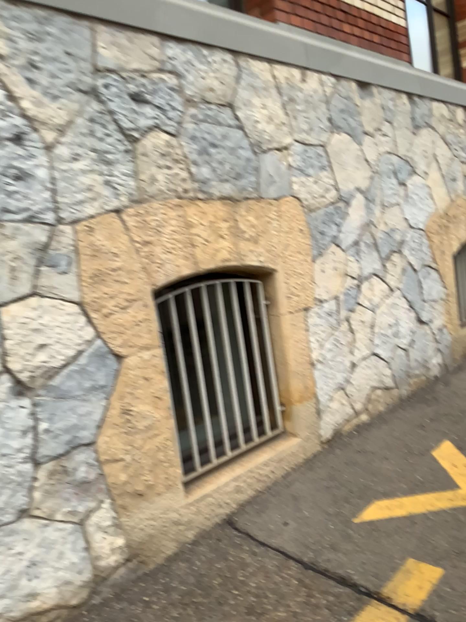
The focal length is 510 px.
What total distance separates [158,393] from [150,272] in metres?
0.55

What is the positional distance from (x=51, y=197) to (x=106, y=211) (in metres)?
0.25

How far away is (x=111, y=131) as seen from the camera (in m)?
2.19

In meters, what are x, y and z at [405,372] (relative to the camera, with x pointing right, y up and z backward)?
(1.34, -0.52, -3.93)

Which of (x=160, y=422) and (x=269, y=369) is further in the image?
(x=269, y=369)

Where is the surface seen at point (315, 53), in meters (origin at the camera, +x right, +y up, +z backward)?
(0.53, 1.57, -3.21)

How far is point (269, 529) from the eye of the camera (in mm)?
2350

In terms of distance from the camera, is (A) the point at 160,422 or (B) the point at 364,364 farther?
(B) the point at 364,364

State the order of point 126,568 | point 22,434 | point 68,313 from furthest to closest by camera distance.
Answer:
point 126,568 > point 68,313 > point 22,434

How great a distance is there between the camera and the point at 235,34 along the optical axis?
2.69m

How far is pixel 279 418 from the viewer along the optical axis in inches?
121

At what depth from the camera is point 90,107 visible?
83.5 inches

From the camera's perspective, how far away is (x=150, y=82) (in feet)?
7.68

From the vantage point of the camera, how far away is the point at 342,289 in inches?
132

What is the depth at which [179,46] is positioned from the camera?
8.05 ft

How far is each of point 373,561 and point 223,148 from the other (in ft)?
6.65

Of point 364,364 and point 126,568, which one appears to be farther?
point 364,364

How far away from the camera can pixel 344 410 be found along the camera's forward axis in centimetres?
335

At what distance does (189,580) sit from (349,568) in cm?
65

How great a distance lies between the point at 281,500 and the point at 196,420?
1.93ft

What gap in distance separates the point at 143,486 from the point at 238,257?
122cm

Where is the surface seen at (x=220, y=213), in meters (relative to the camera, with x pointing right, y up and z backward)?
(-0.06, 0.47, -2.64)

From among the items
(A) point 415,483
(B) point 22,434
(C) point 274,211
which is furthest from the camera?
(C) point 274,211
